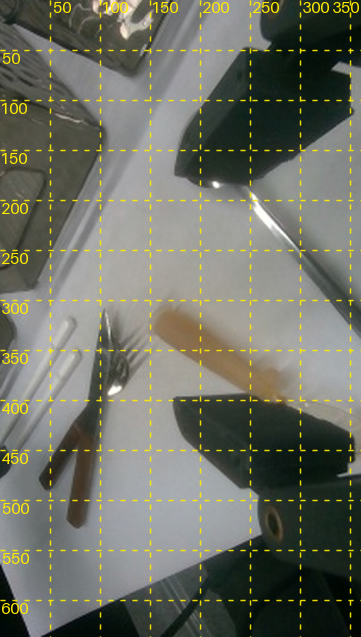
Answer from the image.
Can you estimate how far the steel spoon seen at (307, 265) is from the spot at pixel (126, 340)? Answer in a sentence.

The distance of the spot at pixel (126, 340) from the steel spoon seen at (307, 265) is about 13.3 centimetres.

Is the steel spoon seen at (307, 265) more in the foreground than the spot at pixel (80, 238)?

yes

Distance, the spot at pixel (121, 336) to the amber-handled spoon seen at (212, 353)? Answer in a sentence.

The distance from the spot at pixel (121, 336) to the amber-handled spoon seen at (212, 353) is 8.2 centimetres.

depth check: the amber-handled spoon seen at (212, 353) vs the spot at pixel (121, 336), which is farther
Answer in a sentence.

Comparing how far the amber-handled spoon seen at (212, 353) and the spot at pixel (121, 336) are from the camera, the farther is the spot at pixel (121, 336).

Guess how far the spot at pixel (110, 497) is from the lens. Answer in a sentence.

From where the picture was taken, the spot at pixel (110, 497) is about 29.1 centimetres away.

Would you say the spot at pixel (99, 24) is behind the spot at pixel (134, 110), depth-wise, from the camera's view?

no

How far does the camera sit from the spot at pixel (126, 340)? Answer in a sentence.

From the viewpoint of this photo, the spot at pixel (126, 340) is 25.5 centimetres away.

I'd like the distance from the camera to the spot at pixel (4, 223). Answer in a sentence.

The scene depth at the spot at pixel (4, 223) is 23.7 centimetres.

